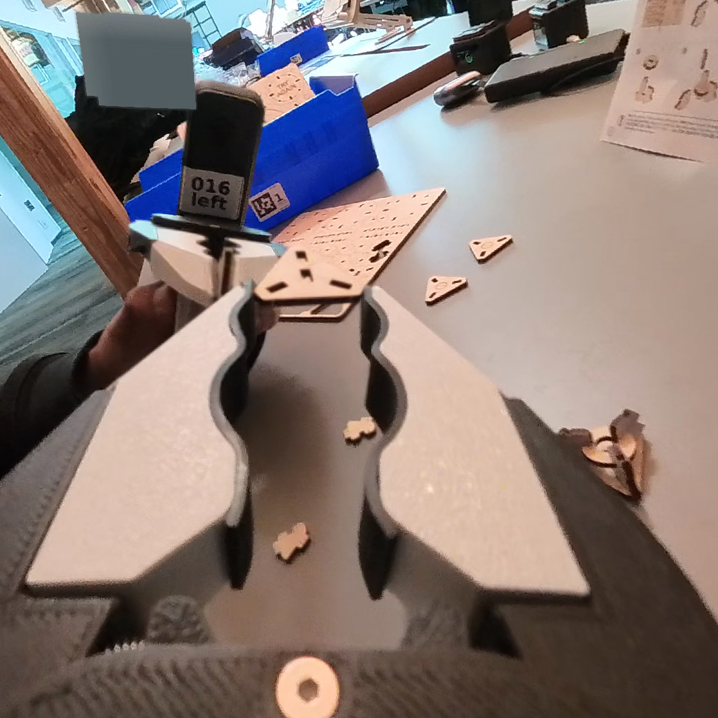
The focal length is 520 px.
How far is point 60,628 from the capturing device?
0.187ft

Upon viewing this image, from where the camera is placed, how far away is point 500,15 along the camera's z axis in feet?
2.305

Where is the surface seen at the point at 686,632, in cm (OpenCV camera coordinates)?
(3.6, 3.1, 6.4)

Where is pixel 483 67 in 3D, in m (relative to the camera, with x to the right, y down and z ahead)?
(0.165, -0.406, 0.718)

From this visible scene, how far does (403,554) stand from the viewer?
0.073m

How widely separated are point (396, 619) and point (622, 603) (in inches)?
5.49

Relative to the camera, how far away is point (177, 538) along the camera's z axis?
6.7 cm

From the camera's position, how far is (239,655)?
0.054 meters

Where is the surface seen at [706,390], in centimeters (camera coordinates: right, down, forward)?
(13.1, 1.1, 21.4)

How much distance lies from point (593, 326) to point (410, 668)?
24.0 centimetres

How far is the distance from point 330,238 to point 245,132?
185mm

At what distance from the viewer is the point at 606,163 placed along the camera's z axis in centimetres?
38.6

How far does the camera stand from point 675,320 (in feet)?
0.813

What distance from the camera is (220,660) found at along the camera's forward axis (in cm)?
5.3

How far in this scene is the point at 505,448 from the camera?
0.282ft
